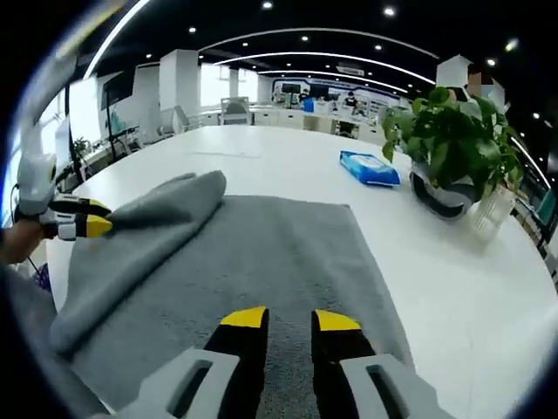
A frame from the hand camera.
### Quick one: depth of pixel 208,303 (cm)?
14.9 cm

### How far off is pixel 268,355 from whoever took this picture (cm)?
11.7 cm

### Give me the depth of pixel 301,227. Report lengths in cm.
25.0 cm

